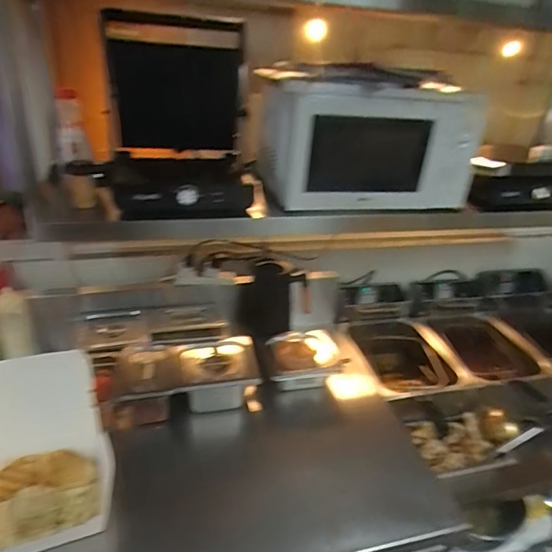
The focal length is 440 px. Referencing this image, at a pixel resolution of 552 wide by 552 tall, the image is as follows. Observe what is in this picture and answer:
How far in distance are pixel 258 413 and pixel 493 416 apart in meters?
0.597

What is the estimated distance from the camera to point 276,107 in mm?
1029

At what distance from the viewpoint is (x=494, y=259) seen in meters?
1.633

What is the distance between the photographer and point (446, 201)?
1.008 meters

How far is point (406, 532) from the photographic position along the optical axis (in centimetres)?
75.4

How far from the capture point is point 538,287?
59.25 inches

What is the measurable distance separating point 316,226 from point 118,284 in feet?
1.759

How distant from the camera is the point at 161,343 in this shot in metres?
1.005

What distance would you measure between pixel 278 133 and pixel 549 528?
4.148 ft

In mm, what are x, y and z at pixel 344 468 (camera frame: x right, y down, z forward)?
(156, 441, 1006)

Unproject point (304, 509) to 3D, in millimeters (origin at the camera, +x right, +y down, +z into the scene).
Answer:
(64, 523, 984)

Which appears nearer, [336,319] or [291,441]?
[291,441]

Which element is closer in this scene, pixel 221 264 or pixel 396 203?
pixel 396 203

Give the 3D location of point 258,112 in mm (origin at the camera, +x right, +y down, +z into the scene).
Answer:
(-41, -400, 1071)

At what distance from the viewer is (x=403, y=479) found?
1003 mm

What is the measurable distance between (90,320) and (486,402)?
1.075 meters

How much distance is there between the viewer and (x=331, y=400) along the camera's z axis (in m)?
1.042

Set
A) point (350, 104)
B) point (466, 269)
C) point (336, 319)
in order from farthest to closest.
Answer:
point (466, 269)
point (336, 319)
point (350, 104)

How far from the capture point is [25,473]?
75.0 centimetres

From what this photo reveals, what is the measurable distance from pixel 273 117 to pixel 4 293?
751 millimetres

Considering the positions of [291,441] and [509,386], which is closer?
[291,441]

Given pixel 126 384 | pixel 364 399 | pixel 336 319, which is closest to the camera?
pixel 126 384

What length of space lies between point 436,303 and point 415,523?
2.475ft
